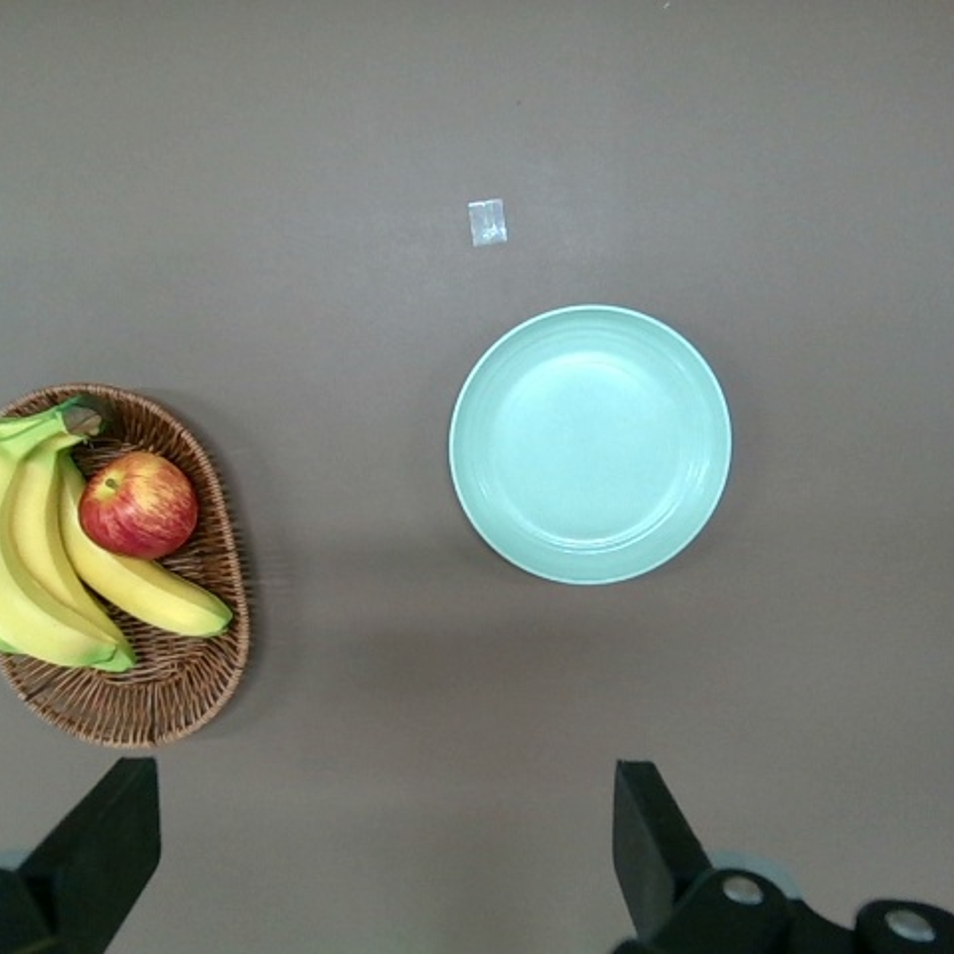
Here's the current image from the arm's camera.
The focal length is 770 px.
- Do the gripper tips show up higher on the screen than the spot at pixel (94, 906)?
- Yes
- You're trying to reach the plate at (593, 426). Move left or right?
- Right
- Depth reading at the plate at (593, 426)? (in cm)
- About 55.9 centimetres
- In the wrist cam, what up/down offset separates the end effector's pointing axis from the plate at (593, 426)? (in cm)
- Up by 7.0 centimetres
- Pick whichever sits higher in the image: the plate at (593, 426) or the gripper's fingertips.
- The plate at (593, 426)
